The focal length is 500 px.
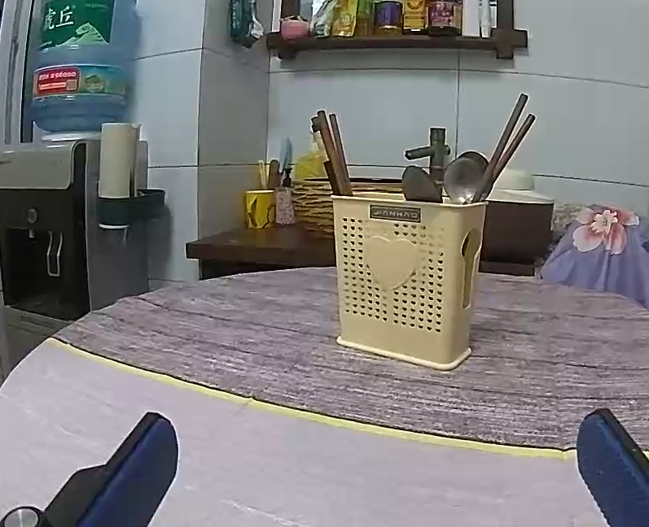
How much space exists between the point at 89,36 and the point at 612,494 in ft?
4.149

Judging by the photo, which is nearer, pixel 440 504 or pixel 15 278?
pixel 440 504

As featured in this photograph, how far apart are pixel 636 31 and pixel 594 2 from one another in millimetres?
151

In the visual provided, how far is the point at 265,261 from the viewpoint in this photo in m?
1.126

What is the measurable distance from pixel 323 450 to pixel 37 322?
1053 mm

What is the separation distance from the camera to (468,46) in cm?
129.0

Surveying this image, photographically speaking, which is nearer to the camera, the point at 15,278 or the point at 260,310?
the point at 260,310

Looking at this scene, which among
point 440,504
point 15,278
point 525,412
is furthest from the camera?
point 15,278

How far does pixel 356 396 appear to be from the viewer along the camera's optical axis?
1.324 feet

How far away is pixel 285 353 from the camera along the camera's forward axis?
1.636 feet

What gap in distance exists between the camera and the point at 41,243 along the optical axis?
108.2 cm

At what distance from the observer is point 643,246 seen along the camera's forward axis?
0.842m

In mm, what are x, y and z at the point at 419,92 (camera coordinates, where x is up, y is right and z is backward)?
(506, 272, -1397)

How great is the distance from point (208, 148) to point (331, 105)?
0.442 metres

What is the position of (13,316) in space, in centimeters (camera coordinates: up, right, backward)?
(-13.2, -81.7, -112.1)

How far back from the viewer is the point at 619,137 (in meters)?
1.239

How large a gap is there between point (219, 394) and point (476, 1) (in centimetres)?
127.9

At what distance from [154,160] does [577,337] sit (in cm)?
109.5

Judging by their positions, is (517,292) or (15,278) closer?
(517,292)

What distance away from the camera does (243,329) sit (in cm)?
56.6

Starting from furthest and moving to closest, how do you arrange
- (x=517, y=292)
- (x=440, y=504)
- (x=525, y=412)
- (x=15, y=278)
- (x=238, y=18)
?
1. (x=238, y=18)
2. (x=15, y=278)
3. (x=517, y=292)
4. (x=525, y=412)
5. (x=440, y=504)

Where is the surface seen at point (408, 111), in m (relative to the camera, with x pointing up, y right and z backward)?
(0.452, 0.241, -1.417)

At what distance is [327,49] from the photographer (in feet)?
4.715
